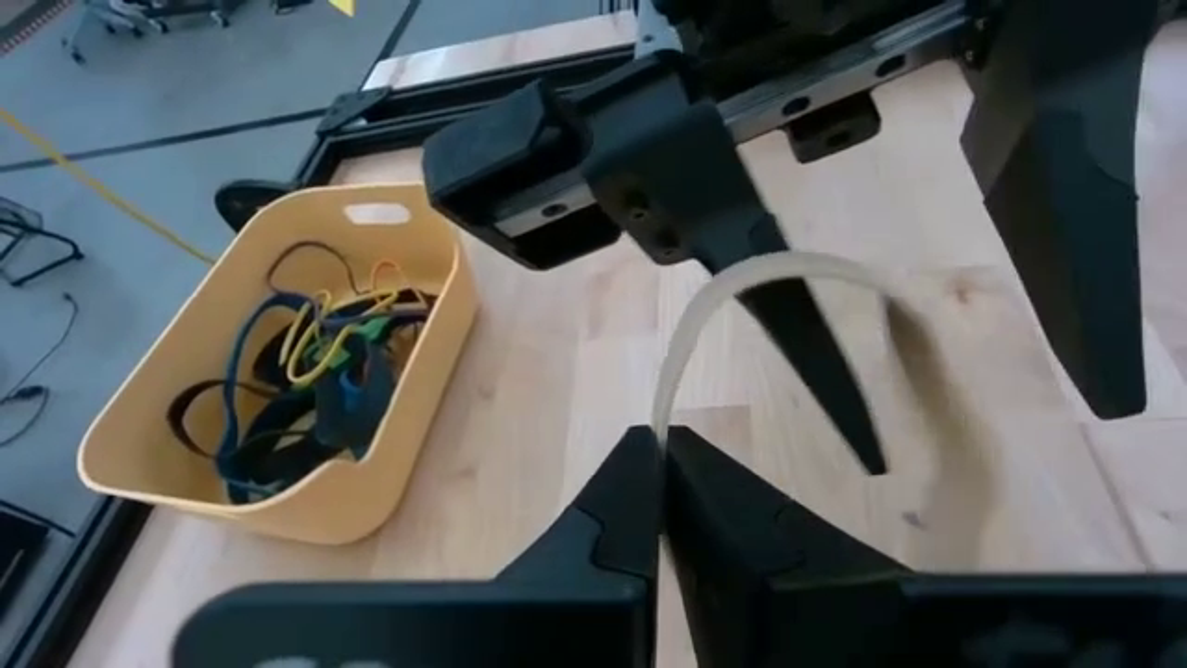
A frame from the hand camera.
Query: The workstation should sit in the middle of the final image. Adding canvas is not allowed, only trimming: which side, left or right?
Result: left
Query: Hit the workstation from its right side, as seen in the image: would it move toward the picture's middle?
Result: yes
